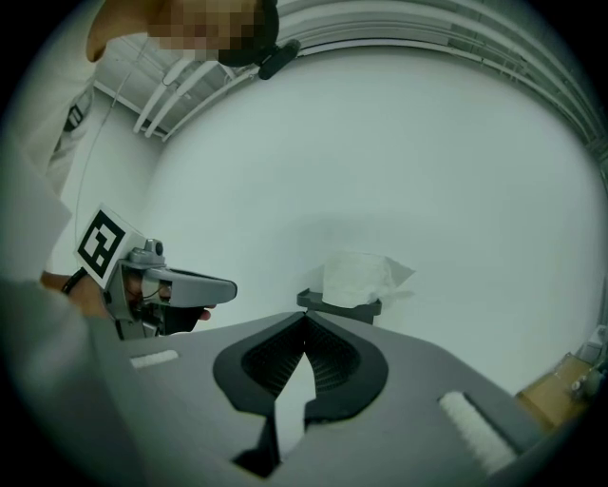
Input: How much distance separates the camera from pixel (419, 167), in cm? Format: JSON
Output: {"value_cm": 32.0}
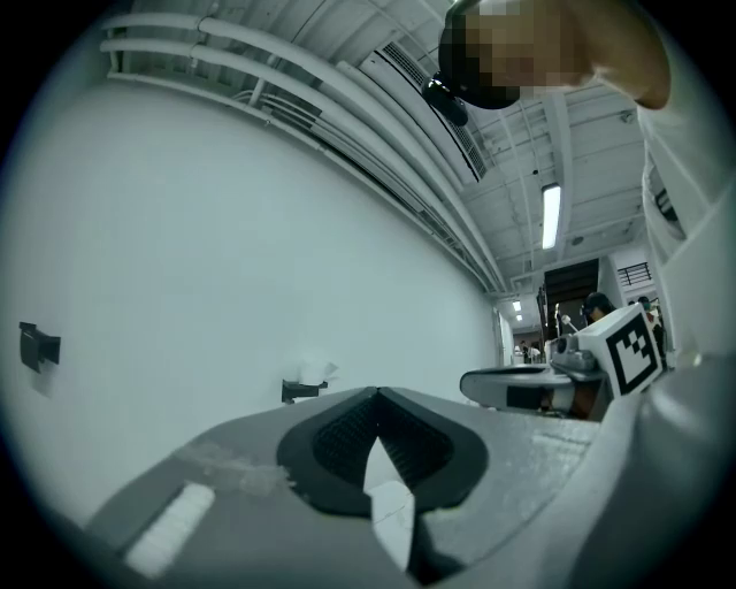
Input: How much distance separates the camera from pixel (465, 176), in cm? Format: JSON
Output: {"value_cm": 129.4}
